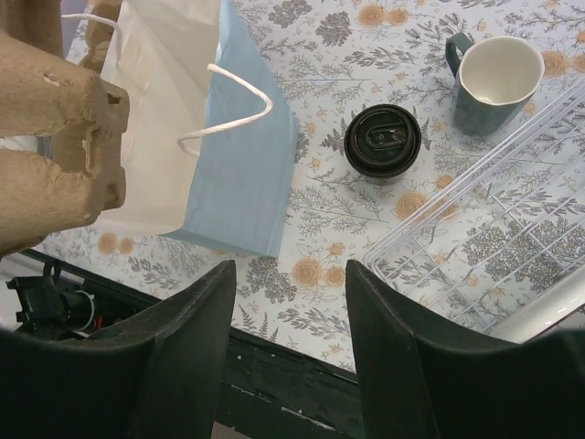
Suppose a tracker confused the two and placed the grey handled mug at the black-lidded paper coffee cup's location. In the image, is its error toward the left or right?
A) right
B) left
B)
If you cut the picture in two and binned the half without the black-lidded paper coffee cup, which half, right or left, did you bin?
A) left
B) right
A)
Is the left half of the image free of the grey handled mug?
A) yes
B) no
A)
